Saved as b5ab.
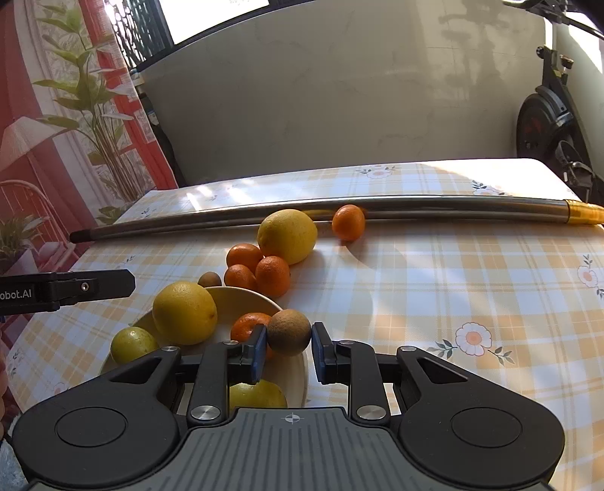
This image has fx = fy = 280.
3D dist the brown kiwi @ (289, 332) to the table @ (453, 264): 20 cm
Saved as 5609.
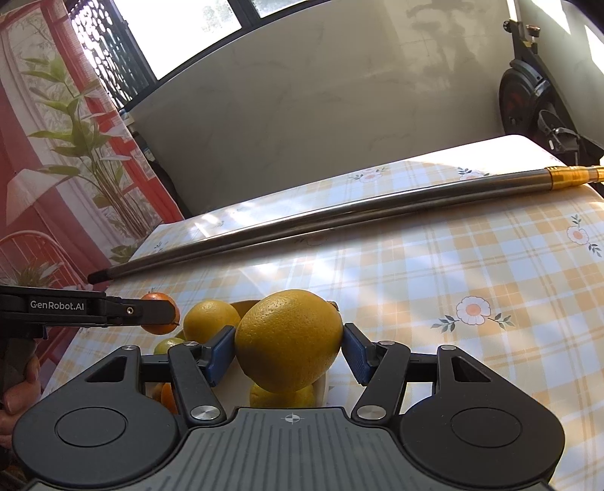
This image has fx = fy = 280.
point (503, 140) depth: 39 cm
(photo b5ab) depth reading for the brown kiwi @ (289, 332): 13 cm
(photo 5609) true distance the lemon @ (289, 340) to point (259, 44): 154 cm
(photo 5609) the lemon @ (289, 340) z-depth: 11 cm
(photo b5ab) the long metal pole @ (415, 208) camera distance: 30 cm
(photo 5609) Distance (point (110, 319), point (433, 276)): 28 cm
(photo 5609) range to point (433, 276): 25 cm
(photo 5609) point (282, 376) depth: 11 cm
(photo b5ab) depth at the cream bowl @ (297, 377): 19 cm
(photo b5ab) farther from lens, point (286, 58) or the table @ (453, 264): point (286, 58)
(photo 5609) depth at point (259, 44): 113 cm
